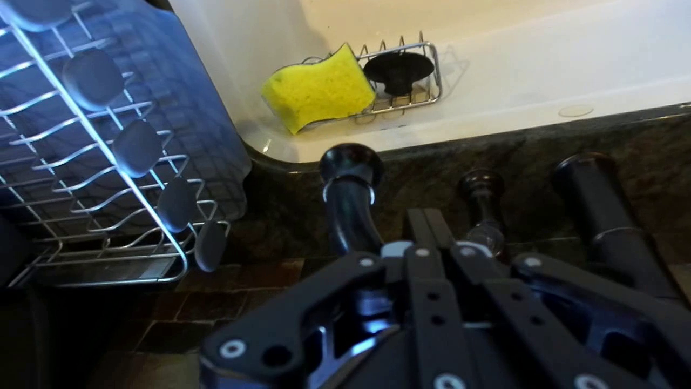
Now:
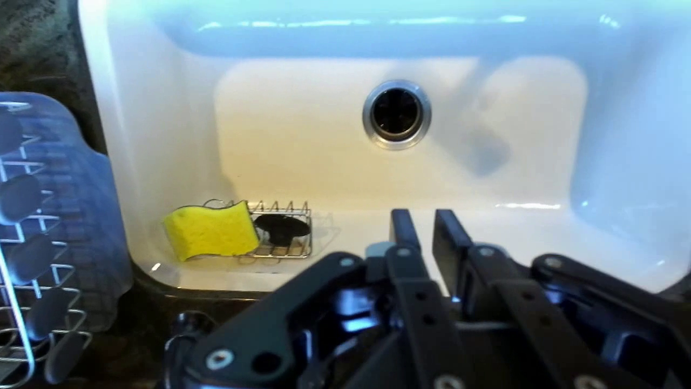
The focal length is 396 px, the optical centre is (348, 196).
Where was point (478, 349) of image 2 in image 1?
on the gripper
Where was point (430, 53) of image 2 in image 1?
out of view
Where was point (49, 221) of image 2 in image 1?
[144, 108]
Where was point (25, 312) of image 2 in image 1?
[156, 209]
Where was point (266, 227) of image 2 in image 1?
[378, 76]
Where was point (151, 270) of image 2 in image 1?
[265, 148]
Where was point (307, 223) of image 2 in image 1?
[429, 57]
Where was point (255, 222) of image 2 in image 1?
[364, 70]
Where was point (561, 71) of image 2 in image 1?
out of view
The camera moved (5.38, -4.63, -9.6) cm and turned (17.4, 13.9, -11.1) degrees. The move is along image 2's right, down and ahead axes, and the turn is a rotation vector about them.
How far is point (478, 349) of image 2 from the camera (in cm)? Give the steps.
Match in image 1: it moves with the camera, so can't triangulate
Depth ≈ 8.8 cm
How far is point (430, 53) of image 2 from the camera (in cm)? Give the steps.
Match in image 1: out of view, so can't triangulate
Depth ≈ 62.1 cm
